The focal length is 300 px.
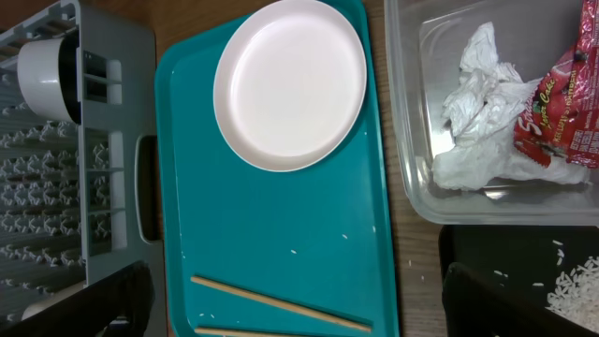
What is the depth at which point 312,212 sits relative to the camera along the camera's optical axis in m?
0.333

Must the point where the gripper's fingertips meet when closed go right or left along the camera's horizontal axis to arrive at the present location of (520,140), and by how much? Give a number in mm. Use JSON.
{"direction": "right", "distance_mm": 155}

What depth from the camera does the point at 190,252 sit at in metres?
0.414

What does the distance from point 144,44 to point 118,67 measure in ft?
0.196

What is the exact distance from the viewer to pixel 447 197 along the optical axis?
269 mm

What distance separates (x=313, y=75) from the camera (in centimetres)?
33.2

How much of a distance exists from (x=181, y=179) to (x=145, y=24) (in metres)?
0.252

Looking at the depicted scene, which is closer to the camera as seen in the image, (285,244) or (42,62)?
(285,244)

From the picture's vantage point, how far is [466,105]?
0.221 meters

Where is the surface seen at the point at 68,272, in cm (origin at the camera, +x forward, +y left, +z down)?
(47.0, 35.6, 16.5)

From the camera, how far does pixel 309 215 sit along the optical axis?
1.097ft

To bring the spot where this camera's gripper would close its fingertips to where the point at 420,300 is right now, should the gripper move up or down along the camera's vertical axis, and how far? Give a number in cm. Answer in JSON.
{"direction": "down", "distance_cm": 9.0}

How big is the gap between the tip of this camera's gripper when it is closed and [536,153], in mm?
204

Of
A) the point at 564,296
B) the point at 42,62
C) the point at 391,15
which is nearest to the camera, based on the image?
the point at 391,15

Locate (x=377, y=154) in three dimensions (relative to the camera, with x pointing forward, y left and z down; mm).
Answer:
(297, -79, -12)

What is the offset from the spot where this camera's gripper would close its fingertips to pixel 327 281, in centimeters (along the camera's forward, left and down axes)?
(22.9, -3.3, 8.7)

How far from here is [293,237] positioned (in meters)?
0.343

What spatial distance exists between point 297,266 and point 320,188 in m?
0.092

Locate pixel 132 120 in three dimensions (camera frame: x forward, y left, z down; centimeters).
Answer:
(41.4, 22.6, -6.4)

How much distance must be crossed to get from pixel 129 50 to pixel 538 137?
1.547ft

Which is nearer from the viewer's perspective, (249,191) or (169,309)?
(249,191)

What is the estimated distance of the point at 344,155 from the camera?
0.317 meters

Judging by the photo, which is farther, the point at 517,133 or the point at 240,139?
the point at 240,139

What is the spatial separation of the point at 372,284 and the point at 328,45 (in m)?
0.251

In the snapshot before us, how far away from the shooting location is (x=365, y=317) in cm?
30.5

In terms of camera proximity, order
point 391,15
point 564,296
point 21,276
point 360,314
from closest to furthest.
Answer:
1. point 391,15
2. point 564,296
3. point 360,314
4. point 21,276

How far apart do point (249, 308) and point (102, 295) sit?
0.329 meters
